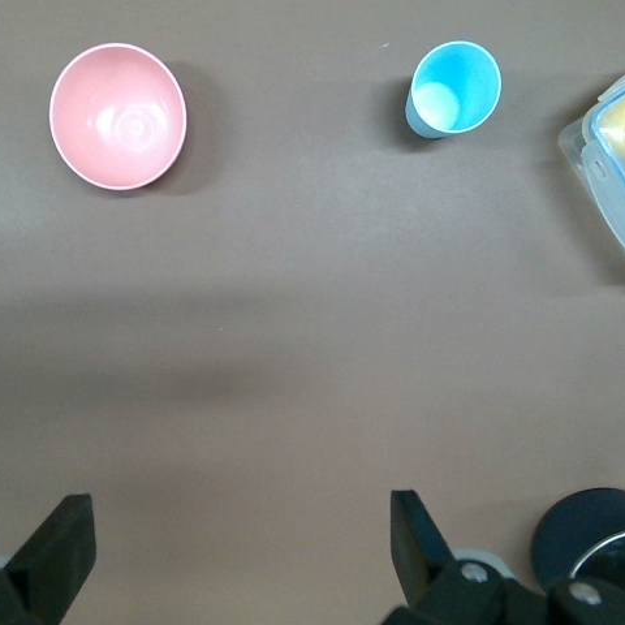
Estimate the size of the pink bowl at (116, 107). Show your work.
Physical size ~ 13.6 cm
Edge pixels: (117, 43), (117, 189)
Apparent size = 189 - 43 = 146 px
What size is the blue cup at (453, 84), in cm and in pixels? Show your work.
Physical size ~ 8.6 cm
Edge pixels: (453, 42), (453, 133)
Apparent size = 133 - 42 = 91 px
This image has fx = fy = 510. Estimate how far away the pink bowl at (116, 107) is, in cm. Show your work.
Depth = focal length * physical size / apparent size = 510 * 13.6 / 146 = 47.5 cm
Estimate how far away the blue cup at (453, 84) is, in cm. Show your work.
Depth = focal length * physical size / apparent size = 510 * 8.6 / 91 = 48.2 cm
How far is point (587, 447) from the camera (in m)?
0.561
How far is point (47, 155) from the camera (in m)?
0.541
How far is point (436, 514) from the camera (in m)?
0.584
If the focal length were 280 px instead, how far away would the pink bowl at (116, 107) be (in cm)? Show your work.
Depth = focal length * physical size / apparent size = 280 * 13.6 / 146 = 26.1 cm
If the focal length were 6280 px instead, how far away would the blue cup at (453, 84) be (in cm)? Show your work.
Depth = focal length * physical size / apparent size = 6280 * 8.6 / 91 = 593.5 cm
